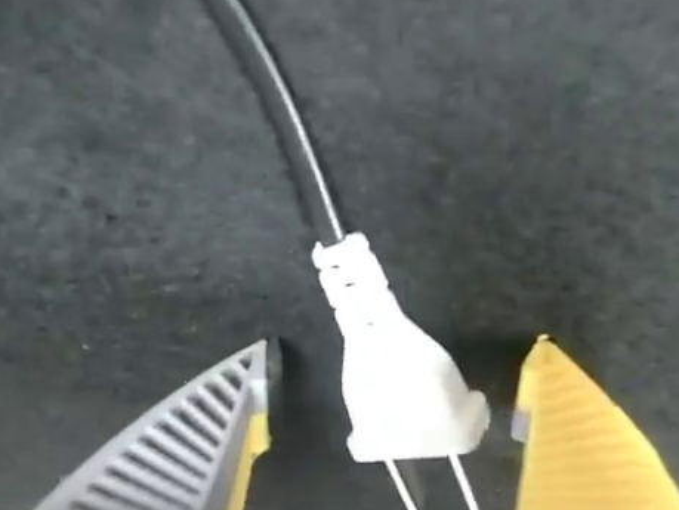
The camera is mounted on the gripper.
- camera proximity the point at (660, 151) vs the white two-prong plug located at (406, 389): The point at (660, 151).
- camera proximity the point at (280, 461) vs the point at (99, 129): The point at (99, 129).
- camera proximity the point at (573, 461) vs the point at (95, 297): The point at (573, 461).
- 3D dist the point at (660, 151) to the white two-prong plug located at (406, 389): 0.057 m.
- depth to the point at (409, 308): 0.116 m.
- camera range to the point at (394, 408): 0.126 m.
